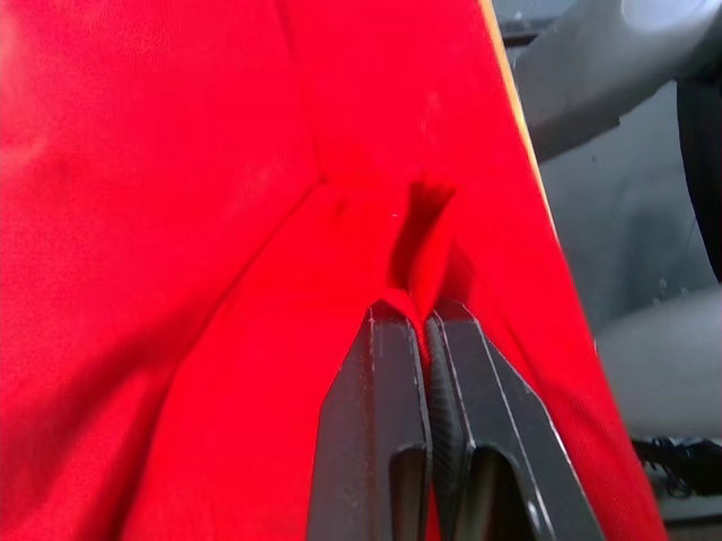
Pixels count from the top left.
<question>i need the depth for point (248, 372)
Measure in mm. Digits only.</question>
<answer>103</answer>
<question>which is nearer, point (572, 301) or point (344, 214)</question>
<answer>point (572, 301)</answer>
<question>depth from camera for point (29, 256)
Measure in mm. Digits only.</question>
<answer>94</answer>
